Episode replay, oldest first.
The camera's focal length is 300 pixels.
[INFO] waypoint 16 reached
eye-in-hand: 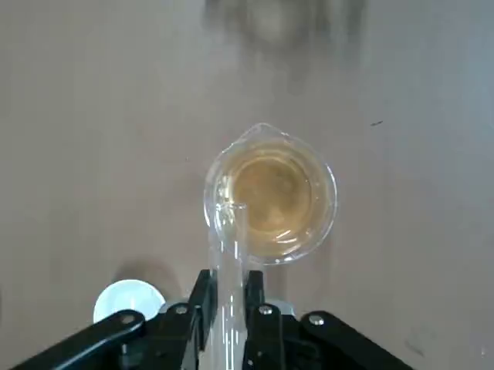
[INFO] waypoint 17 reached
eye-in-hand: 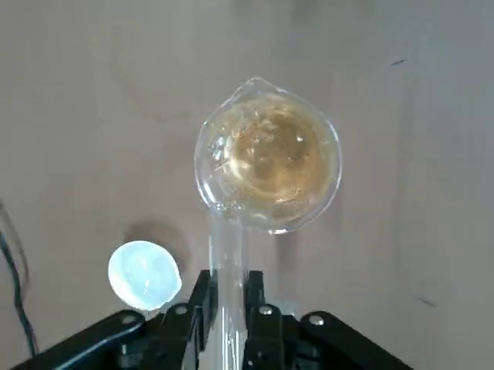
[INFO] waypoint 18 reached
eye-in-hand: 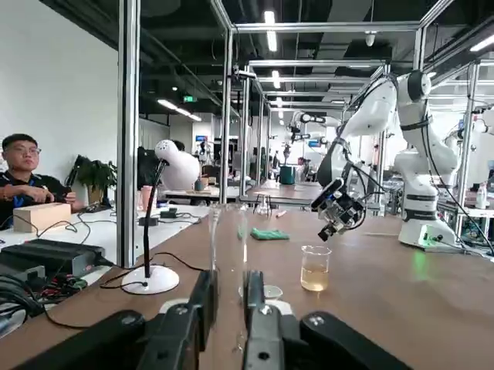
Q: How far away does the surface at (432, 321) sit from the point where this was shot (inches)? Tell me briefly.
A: Looks like 24.3 inches.
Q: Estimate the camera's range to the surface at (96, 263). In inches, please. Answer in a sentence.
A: It's about 33.3 inches away.
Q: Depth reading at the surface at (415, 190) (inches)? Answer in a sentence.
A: Its depth is about 46.4 inches.
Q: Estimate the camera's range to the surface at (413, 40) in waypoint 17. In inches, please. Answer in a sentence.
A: It's about 8.7 inches away.
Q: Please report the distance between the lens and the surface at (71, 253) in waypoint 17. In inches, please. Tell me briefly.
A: 11.7 inches or so.
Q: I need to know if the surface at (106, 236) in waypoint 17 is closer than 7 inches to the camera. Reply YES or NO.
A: NO
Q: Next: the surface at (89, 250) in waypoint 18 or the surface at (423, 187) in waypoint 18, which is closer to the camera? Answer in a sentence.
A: The surface at (89, 250) in waypoint 18 is closer to the camera.
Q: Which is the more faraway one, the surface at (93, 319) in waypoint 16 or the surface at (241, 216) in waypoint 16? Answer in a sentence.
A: The surface at (93, 319) in waypoint 16 is the more distant one.
